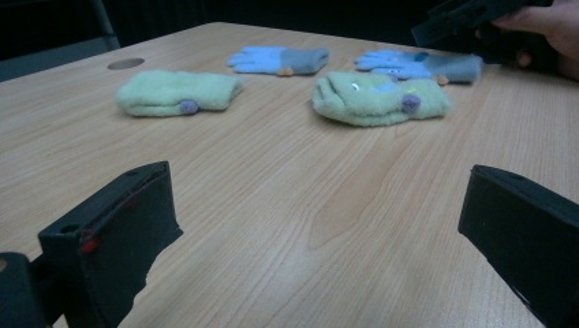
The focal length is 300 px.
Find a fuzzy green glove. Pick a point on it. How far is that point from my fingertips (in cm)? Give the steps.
Where the fingertips would meet: at (314, 183), depth ≈ 11.4 cm
Fuzzy green glove: at (361, 99), depth ≈ 24.2 cm
Ahead = object depth − fingertip depth = 24.2 − 11.4 = 12.8 cm
Right of the fingertips ≈ 4.9 cm
Down from the fingertips ≈ -6.1 cm
Straight-line distance = √(ahead² + right² + down²) = √(12.8² + 4.9² + (-6.1)²) = 15.0 cm
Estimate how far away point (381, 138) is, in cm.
23.5
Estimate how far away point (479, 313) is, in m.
0.12
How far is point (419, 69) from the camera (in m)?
0.33
